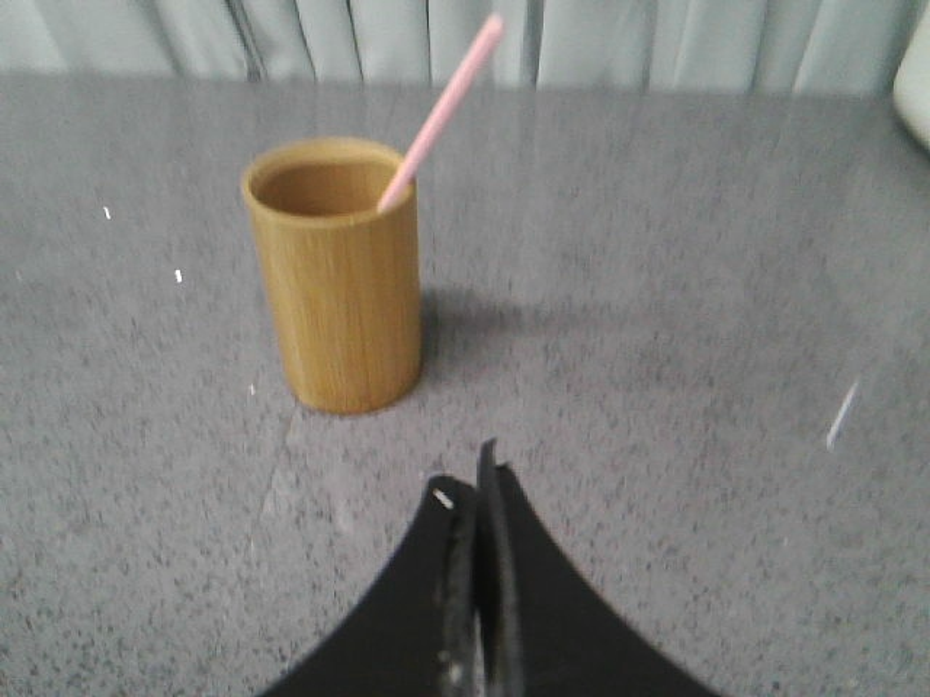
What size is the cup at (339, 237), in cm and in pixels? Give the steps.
Actual span ≈ 14.6 cm
Opposite edges: (316, 140), (379, 407)
Span in pixels = √((379 - 316)² + (407 - 140)²) = 274 px
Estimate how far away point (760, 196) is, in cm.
56.7
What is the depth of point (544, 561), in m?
0.085
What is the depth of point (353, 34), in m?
0.714
